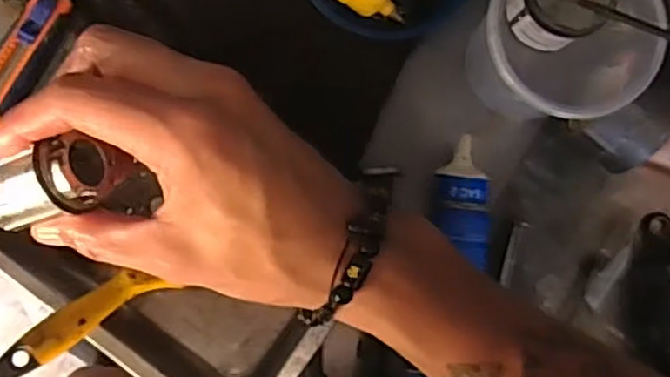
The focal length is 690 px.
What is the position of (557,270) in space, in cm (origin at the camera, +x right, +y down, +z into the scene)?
(17.3, 6.4, 54.8)

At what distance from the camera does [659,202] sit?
0.570 m

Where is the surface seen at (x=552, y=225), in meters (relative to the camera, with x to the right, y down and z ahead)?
(0.171, 0.029, 0.553)

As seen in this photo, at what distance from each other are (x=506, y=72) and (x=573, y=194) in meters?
0.142

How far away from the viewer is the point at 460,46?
0.554 metres

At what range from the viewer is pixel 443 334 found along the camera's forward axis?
0.878 ft

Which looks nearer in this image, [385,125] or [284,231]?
[284,231]

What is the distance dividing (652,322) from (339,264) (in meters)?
0.370

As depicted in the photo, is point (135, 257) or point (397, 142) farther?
point (397, 142)

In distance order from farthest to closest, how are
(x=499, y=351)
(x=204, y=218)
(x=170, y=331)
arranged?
(x=170, y=331) > (x=499, y=351) > (x=204, y=218)

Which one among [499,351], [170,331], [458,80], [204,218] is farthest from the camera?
[458,80]

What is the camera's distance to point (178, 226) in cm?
24.9

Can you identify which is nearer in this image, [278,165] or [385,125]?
[278,165]

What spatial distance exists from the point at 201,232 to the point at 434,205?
30.4 centimetres

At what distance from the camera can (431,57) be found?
55.0 centimetres

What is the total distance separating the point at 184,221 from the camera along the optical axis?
24.6 centimetres

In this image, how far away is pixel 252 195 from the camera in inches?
9.42

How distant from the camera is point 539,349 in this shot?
28.1cm

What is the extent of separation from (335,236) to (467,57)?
341 millimetres

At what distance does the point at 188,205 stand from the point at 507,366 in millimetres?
140

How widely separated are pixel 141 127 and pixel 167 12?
32.1 cm

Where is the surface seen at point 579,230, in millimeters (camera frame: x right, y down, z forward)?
(192, 33, 553)

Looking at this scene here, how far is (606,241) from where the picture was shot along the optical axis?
549 millimetres
